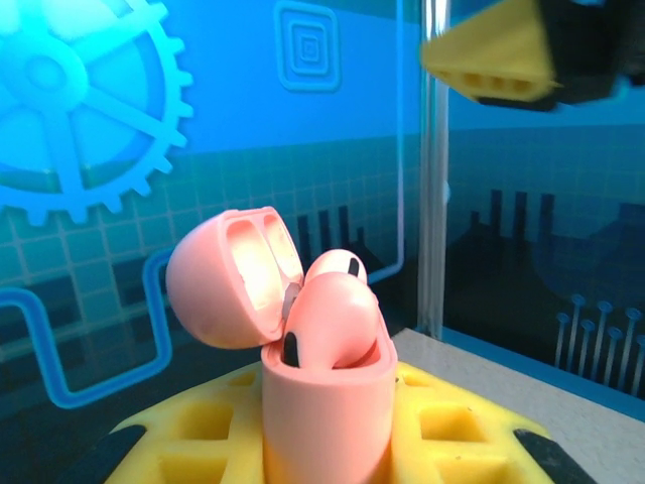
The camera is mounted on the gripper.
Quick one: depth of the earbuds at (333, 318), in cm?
6.1 centimetres

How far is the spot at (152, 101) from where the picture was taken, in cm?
43.8 centimetres

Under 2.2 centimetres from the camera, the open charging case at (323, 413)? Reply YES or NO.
NO

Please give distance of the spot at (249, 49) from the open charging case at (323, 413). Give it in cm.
53.3 centimetres

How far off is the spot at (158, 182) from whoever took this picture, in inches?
17.9 inches

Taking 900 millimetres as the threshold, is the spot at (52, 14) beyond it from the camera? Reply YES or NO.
NO

